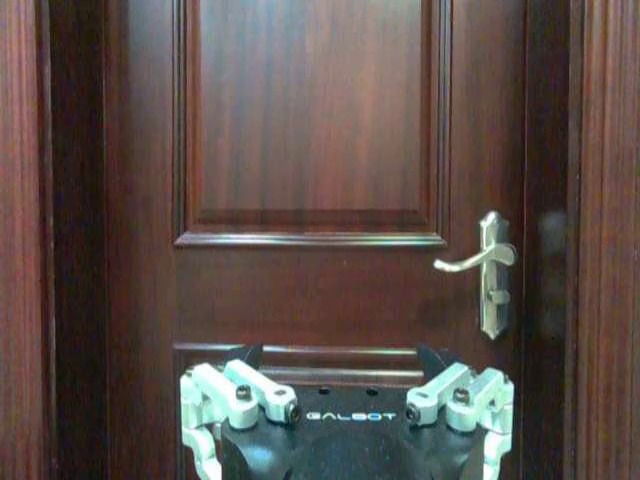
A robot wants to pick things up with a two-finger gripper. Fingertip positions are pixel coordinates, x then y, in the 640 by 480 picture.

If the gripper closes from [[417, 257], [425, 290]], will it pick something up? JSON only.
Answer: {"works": false, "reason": "slips"}

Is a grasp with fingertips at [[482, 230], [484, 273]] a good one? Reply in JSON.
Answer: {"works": true}

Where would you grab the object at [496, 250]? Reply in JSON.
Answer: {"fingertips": [[467, 243], [469, 274]]}

